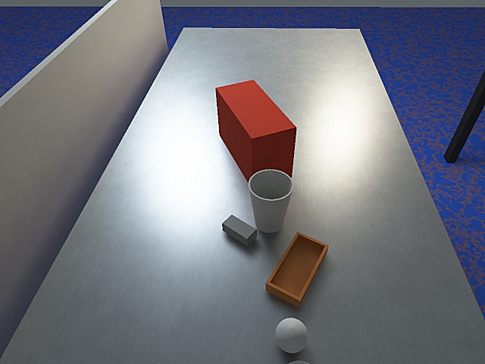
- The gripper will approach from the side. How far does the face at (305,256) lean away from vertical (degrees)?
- 90°.
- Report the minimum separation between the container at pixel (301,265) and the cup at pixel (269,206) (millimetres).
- 37 millimetres.
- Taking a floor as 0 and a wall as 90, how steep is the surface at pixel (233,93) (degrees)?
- 0°.
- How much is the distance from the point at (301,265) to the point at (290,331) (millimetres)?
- 156 millimetres.
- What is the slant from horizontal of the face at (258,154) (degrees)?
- 90°.
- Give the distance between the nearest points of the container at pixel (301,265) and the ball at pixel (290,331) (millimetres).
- 36 millimetres.
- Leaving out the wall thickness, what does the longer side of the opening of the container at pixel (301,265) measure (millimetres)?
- 121 millimetres.
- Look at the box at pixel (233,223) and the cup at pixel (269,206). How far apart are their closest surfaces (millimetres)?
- 15 millimetres.
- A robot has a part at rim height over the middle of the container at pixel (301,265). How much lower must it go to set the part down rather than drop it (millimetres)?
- 18 millimetres.
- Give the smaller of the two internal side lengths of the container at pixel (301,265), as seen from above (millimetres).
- 55 millimetres.
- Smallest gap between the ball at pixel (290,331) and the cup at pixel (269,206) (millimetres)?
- 193 millimetres.
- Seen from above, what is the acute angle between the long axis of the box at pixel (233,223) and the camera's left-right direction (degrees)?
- 39°.
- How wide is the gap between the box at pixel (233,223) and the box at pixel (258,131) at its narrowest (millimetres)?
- 106 millimetres.
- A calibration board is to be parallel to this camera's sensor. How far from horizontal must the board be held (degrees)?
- 47°.
